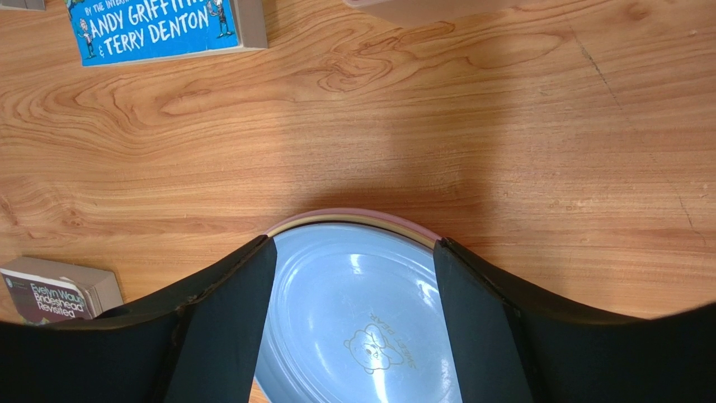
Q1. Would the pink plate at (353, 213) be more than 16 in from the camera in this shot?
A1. nope

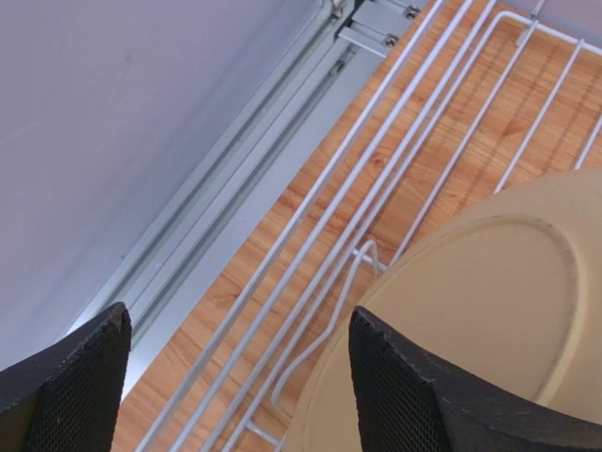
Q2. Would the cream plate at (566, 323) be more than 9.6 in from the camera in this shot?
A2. nope

